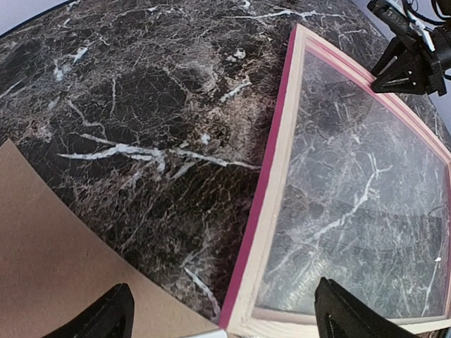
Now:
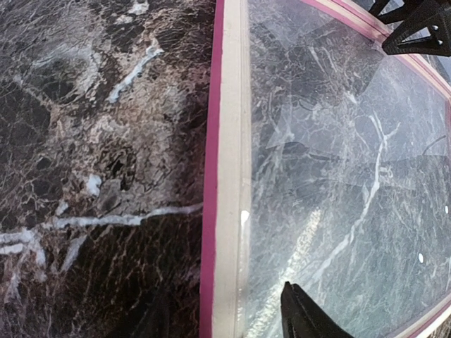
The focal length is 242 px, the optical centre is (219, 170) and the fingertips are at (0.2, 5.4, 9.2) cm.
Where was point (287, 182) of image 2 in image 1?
[306, 172]
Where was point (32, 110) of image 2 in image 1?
[175, 90]
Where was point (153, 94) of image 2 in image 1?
[244, 105]
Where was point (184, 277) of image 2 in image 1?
[241, 203]
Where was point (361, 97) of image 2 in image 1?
[363, 140]
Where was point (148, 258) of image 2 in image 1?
[225, 185]
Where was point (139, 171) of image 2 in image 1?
[231, 140]
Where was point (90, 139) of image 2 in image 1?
[208, 116]
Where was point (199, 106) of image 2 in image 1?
[266, 118]
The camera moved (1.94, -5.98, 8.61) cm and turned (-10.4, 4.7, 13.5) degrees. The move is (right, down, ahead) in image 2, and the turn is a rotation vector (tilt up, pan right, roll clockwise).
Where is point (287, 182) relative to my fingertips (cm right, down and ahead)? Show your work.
Match in image 1: (306, 172)
Lens distortion: small
Without the rotation = (306, 172) rotated by (10.4, -4.7, -13.5) degrees = (279, 110)
Shift in y = 110 - 182 = -72 px
Pixels from centre = 110 - 170 = -60 px
Depth = (focal length * move down - pixels from centre * move ahead) / shift = (242 * (-5.98) - (-60) * 8.61) / (-72) = (-1447.16 - (-516.6)) / (-72) = -930.56 / (-72) = 12.9 cm
Right of the camera = (x - centre x) * depth / focal length = (287 - 219) * 12.9 / 242 = 3.6 cm
Down from the camera = (y - centre y) * depth / focal length = (182 - 170) * 12.9 / 242 = 0.6 cm
Offset = (right, down, depth) - fingertips = (3.6, 0.6, 12.9) - (0.2, 5.4, 9.2) = (3.4, -4.8, 3.7) cm
Between the fingers? no
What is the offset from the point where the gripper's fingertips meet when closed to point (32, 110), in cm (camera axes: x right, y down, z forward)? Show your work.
Match in image 1: (175, 90)
Lens distortion: too large to triangulate
Depth ~ 9.1 cm
Right of the camera ~ -9.1 cm
Down from the camera ~ -2.9 cm
Offset = (right, down, depth) - fingertips = (-9.1, -2.9, 9.1) - (0.2, 5.4, 9.2) = (-9.3, -8.3, -0.1) cm
Between the fingers? no
